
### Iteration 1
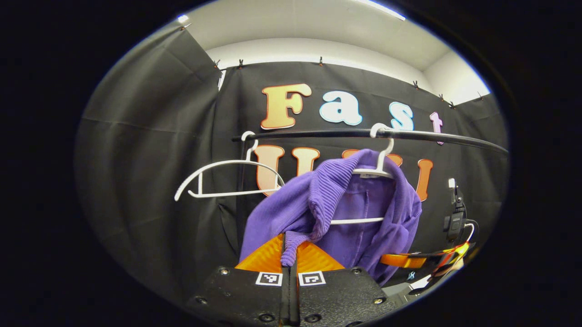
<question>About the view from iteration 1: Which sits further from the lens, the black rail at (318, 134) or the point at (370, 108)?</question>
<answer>point at (370, 108)</answer>
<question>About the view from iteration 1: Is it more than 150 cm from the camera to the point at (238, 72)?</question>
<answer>No</answer>

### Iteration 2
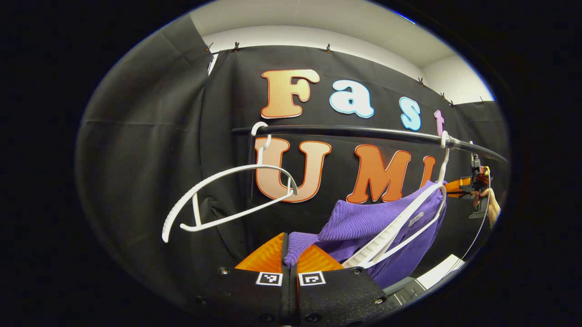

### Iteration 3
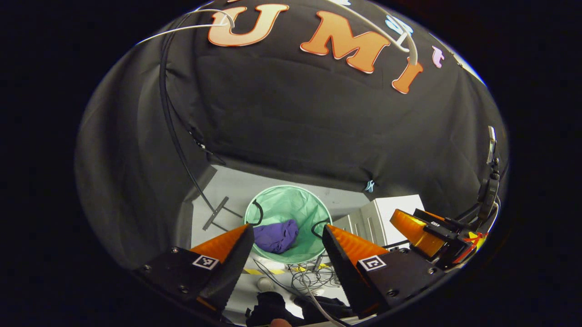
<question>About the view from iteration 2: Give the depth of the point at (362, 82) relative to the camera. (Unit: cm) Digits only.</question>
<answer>57.1</answer>
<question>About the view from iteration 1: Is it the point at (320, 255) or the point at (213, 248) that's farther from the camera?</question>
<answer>point at (213, 248)</answer>
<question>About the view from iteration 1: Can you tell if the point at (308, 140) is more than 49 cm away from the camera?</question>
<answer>Yes</answer>
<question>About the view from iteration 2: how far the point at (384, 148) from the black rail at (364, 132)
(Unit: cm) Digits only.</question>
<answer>52.3</answer>
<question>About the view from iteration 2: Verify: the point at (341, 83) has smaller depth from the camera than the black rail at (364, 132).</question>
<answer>No</answer>
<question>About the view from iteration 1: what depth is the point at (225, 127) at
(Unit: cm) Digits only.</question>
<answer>74.9</answer>
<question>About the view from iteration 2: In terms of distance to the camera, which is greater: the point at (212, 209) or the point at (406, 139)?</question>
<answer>point at (212, 209)</answer>
